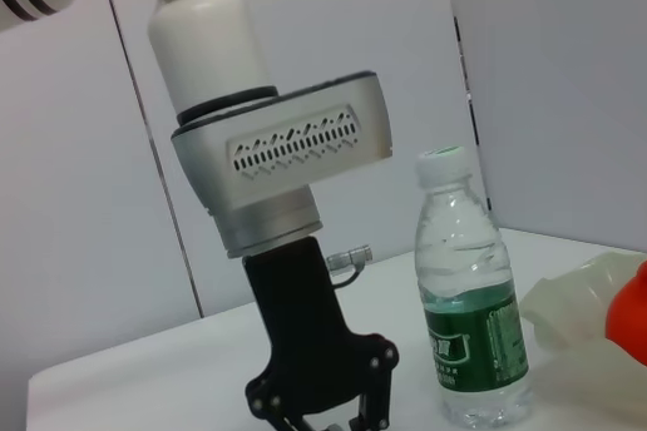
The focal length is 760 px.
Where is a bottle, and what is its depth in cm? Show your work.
Position in the image: (472, 310)
Opposite edges: (439, 151), (494, 426)
Apparent size = sqrt((494 - 439)^2 + (426 - 151)^2) = 280 px
Actual size: about 17.9 cm
Distance from the camera = focal length * actual size / apparent size = 760 * 17.9 / 280 = 48.6 cm
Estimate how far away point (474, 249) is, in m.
0.467
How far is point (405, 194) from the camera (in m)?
0.983
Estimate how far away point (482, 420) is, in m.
0.489
